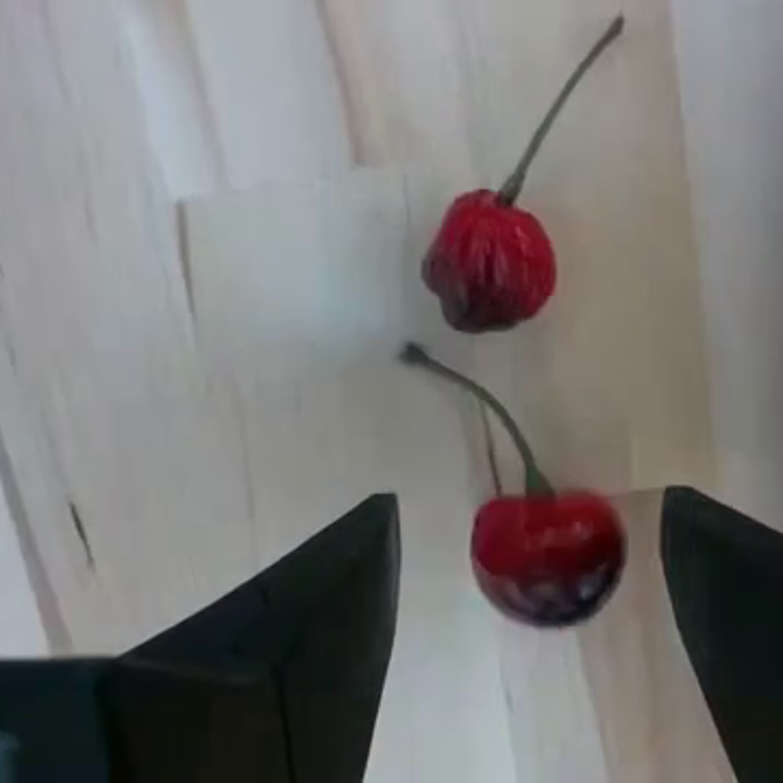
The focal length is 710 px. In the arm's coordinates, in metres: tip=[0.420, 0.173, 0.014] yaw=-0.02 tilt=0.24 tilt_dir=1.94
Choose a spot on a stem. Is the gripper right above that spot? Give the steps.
Stem: at (414, 355)
Where the gripper would land: (526, 521)
Error right in the image ~ -0.019 m
Error up in the image ~ 0.025 m
Image right, in the arm's axes = (cos(yaw), sin(yaw)) = (cos(-0.02), sin(-0.02)) = (1.000, -0.020)
Image up, in the arm's axes = (-sin(yaw), cos(yaw)) = (0.020, 1.000)
Move = error right * image right + error up * image up = -0.019 * (1.000, -0.020) + 0.025 * (0.020, 1.000) = (-0.018, 0.025) m
New position = tip + move = (0.420, 0.173) + (-0.018, 0.025) = (0.402, 0.198) m
Length of the move = sqrt((-0.018)**2 + 0.025**2) = 0.031 m
Lined up (within 0.02 m)? 0.031 >= 0.02, so no
